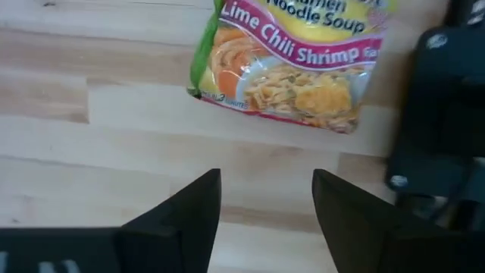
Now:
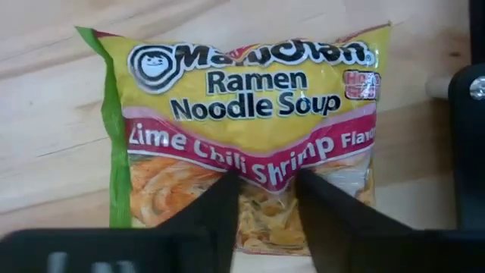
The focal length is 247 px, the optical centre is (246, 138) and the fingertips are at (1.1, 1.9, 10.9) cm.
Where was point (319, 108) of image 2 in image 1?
[348, 27]
